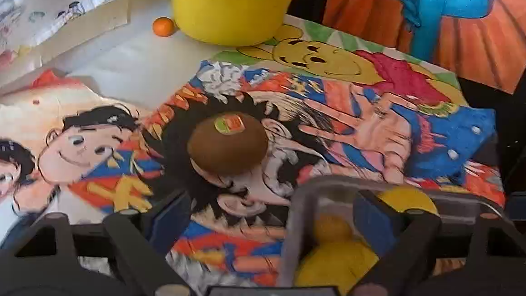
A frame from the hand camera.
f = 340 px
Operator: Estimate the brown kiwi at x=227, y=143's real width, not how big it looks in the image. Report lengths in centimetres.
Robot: 6.4
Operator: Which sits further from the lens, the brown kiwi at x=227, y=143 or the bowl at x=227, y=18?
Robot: bowl
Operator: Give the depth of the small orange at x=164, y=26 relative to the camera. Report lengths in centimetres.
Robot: 49.3
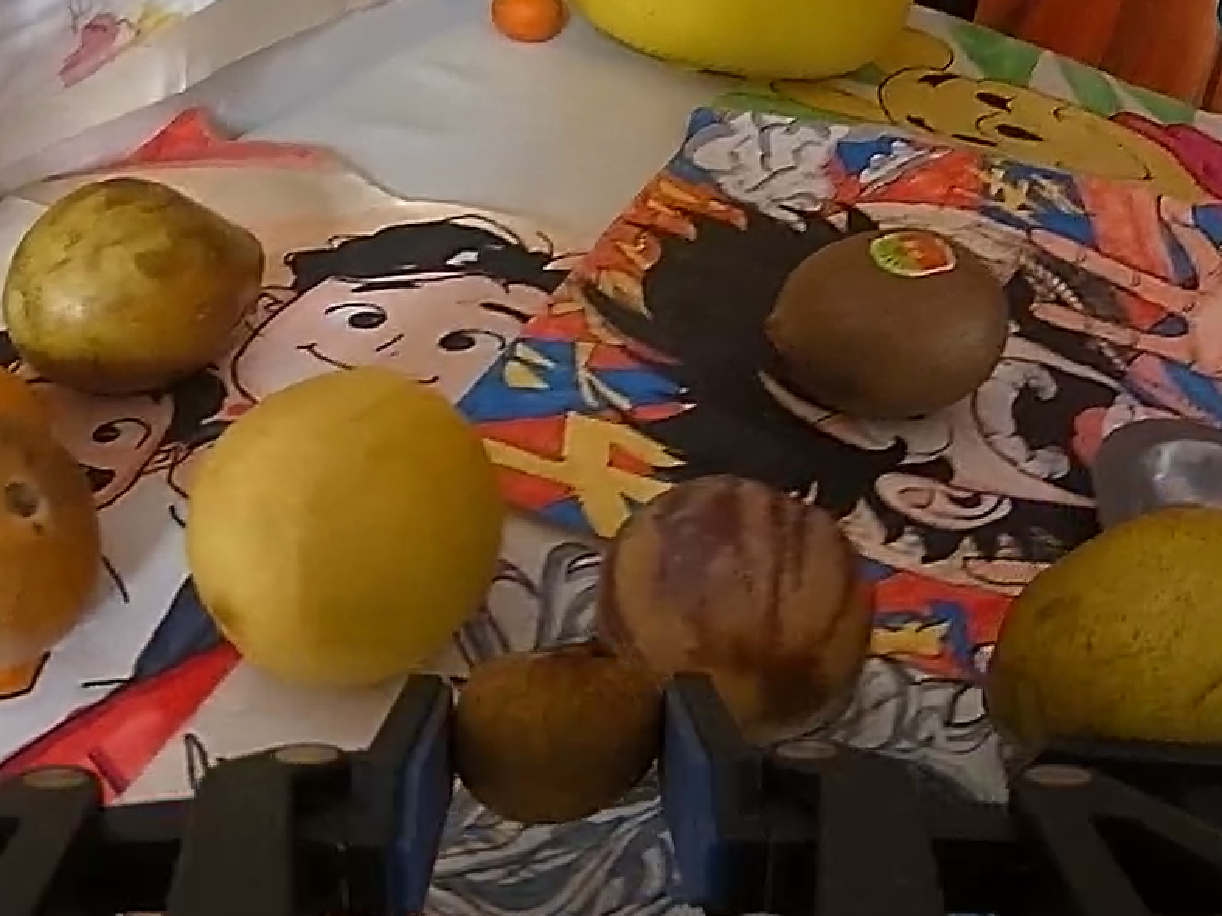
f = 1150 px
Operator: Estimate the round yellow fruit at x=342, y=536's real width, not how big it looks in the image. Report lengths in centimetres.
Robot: 5.7
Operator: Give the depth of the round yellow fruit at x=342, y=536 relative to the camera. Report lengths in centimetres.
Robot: 19.1
